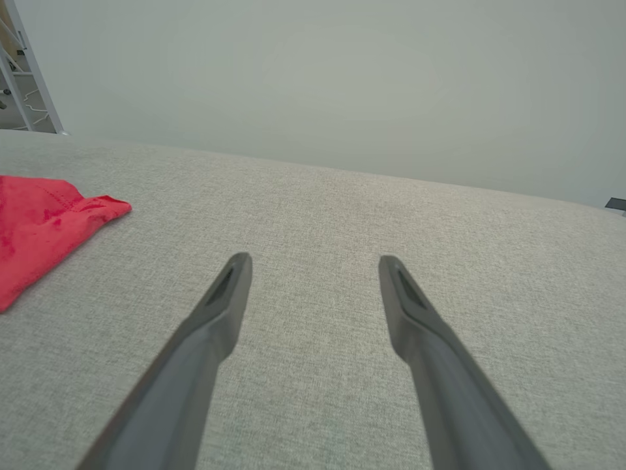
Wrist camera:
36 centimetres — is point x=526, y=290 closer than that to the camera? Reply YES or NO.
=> YES
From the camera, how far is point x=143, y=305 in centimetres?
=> 20.2 centimetres
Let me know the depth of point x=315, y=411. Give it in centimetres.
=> 16.1 centimetres
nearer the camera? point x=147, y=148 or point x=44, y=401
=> point x=44, y=401
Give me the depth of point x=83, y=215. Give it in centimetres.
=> 24.5 centimetres
